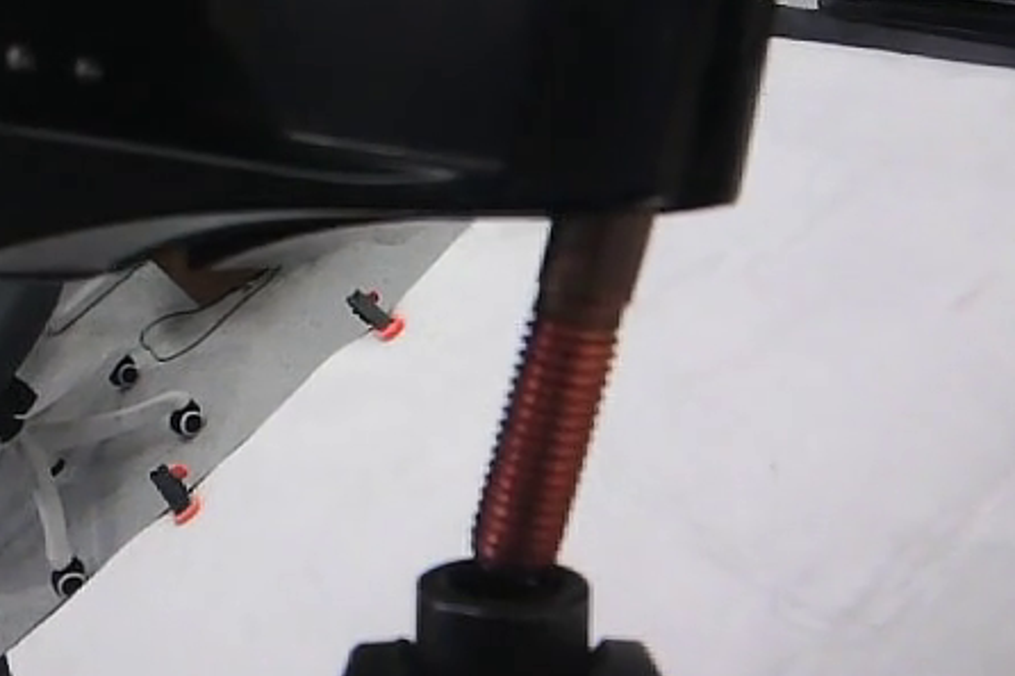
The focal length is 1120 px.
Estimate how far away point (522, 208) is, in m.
0.10
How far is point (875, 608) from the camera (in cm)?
40.3
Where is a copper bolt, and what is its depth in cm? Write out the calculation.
Pixel: (597, 251)
Edge pixels: (512, 572), (604, 218)
Apparent size = sqrt((604 - 512)^2 + (572 - 218)^2) = 366 px
Actual size: about 3.5 cm
Depth = focal length * actual size / apparent size = 1120 * 3.5 / 366 = 10.7 cm
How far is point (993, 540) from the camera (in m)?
0.40
